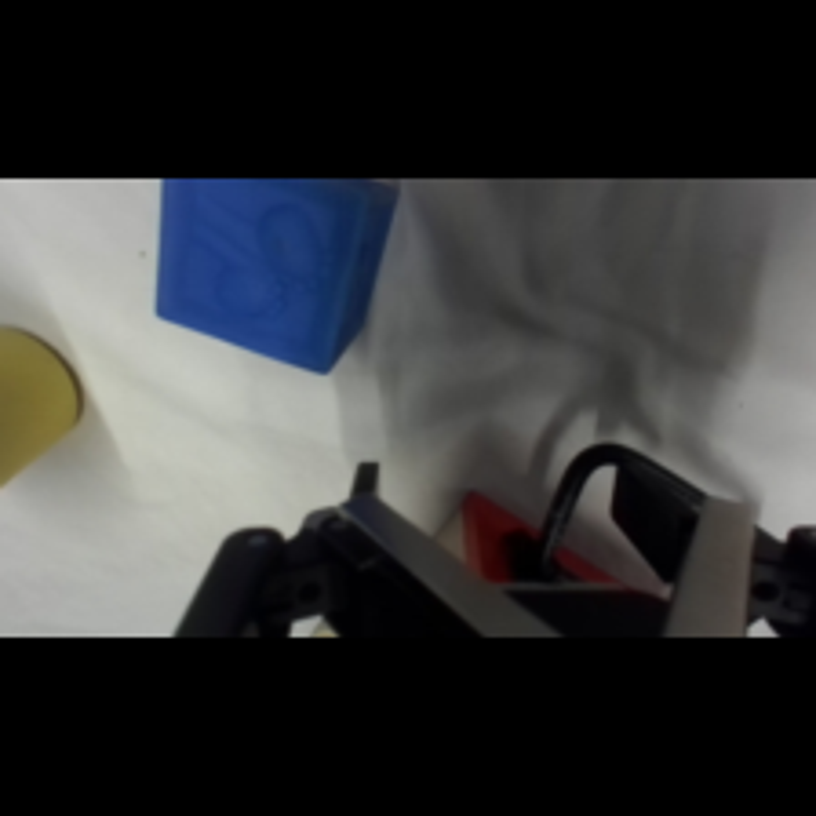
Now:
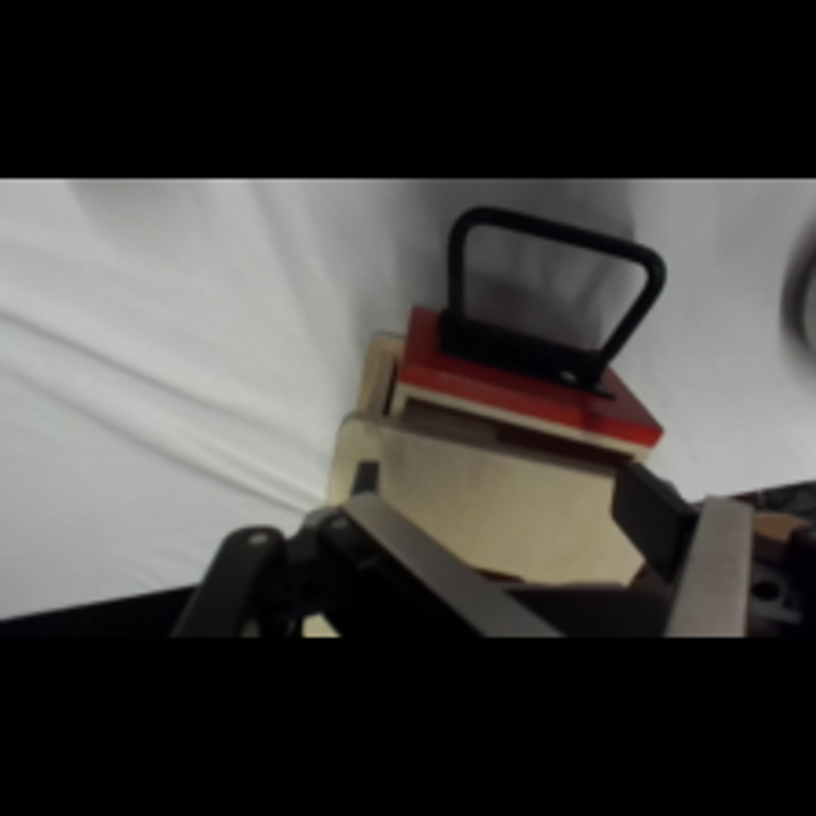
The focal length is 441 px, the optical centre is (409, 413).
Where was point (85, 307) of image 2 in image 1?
out of view
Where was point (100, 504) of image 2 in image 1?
out of view
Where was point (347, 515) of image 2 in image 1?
on the gripper
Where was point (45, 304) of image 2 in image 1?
out of view
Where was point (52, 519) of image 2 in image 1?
out of view
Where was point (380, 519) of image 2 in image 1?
on the gripper
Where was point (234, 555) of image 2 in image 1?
on the gripper
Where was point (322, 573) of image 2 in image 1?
on the gripper
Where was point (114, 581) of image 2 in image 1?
out of view
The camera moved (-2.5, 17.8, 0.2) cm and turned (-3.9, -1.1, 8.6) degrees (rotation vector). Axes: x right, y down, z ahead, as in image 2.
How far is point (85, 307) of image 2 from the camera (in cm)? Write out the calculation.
In image 1: out of view, so can't triangulate
Depth ≈ 27.5 cm
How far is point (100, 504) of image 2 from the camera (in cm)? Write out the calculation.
In image 1: out of view, so can't triangulate
Depth ≈ 35.7 cm
